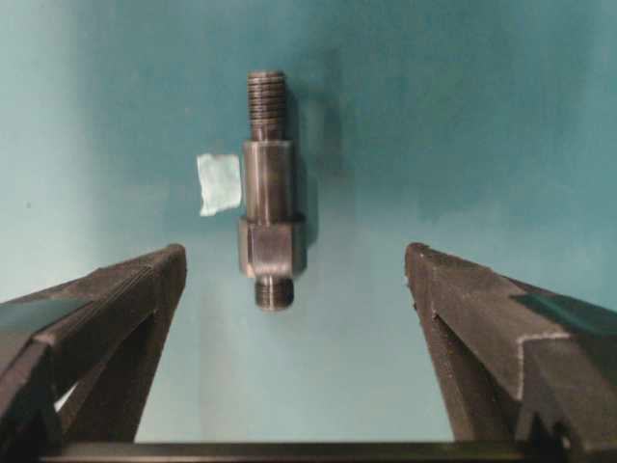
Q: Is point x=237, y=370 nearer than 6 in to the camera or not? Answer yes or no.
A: No
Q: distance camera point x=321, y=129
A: Approximately 18.2 cm.
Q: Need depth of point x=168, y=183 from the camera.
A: That's 18.5 cm.
